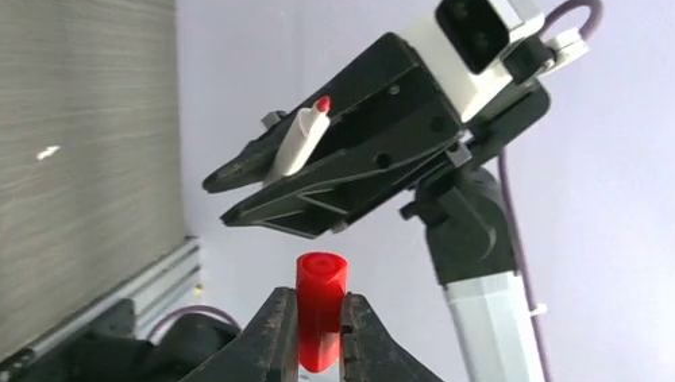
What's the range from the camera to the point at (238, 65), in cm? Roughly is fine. 76 cm.
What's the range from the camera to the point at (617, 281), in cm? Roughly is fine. 75 cm.
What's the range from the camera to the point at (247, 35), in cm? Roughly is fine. 75 cm.
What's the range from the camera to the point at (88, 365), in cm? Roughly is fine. 51 cm.
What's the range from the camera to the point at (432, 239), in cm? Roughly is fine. 39 cm.
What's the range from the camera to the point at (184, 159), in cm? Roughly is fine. 79 cm.
